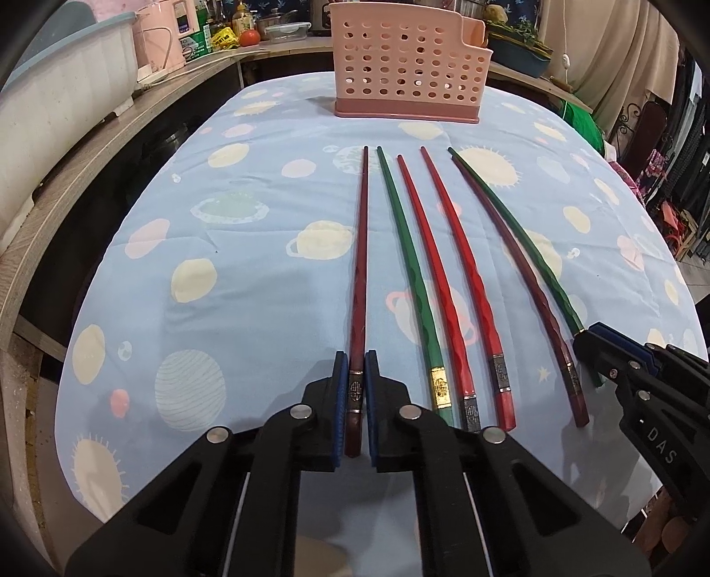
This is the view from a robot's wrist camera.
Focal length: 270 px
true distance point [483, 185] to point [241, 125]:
29 cm
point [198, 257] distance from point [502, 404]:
20 cm
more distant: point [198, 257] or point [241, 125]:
Point [241, 125]
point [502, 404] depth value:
11 cm
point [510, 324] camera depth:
14 cm
